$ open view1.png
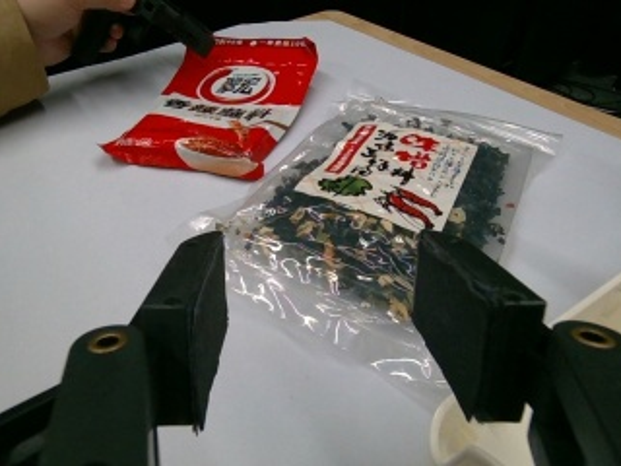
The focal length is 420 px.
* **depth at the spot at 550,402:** 6.8 centimeters
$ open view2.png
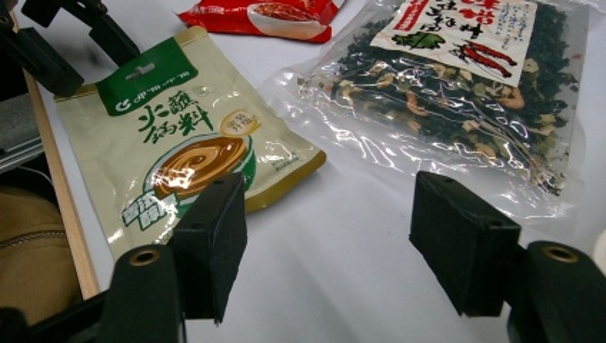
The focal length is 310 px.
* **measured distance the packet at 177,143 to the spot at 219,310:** 14.8 centimeters
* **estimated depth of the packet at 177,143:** 19.8 centimeters
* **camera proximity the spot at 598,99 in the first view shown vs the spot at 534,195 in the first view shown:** the spot at 534,195 in the first view shown
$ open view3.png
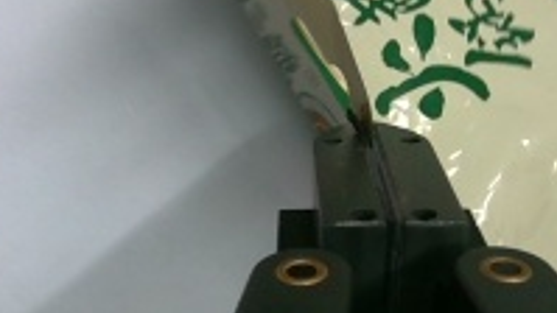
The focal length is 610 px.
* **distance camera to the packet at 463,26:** 14.1 centimeters
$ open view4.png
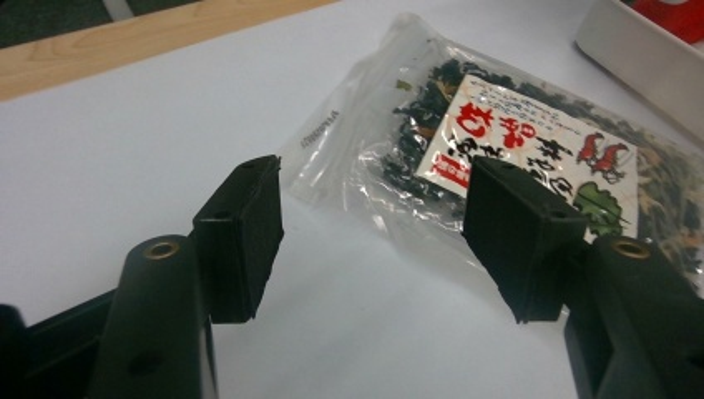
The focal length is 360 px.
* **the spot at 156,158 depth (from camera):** 20.4 centimeters
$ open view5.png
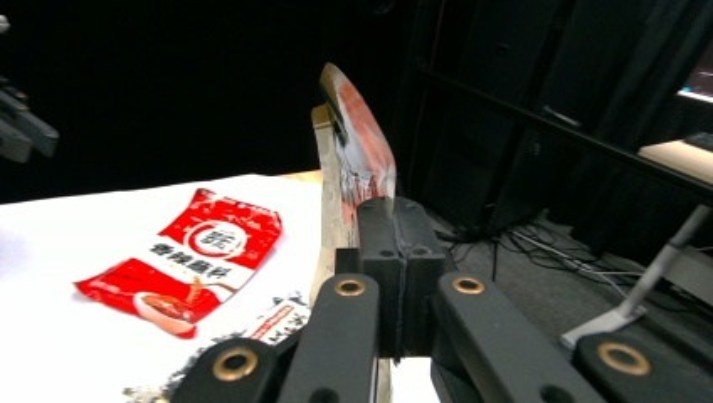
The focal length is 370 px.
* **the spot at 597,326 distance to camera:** 138.7 centimeters
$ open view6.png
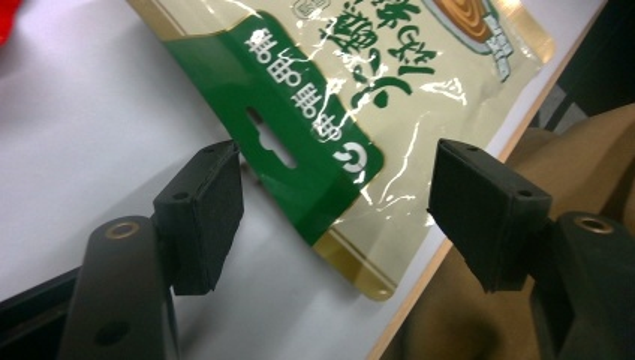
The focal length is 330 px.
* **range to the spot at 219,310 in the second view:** 7.2 centimeters
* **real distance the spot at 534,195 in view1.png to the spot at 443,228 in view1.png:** 10.5 centimeters
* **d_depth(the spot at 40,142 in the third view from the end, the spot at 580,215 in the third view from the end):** 12.3 centimeters
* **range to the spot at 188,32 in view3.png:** 13.4 centimeters
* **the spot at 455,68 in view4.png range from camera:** 25.9 centimeters
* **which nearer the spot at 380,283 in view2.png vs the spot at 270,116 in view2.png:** the spot at 380,283 in view2.png
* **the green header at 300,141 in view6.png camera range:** 11.3 centimeters
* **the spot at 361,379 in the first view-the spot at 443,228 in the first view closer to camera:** the spot at 361,379 in the first view
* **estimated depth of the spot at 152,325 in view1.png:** 6.9 centimeters
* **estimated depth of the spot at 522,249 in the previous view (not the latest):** 182.1 centimeters
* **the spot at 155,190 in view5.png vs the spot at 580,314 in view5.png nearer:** the spot at 155,190 in view5.png
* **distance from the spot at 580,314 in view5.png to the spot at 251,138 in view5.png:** 151.4 centimeters
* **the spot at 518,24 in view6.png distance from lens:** 18.6 centimeters
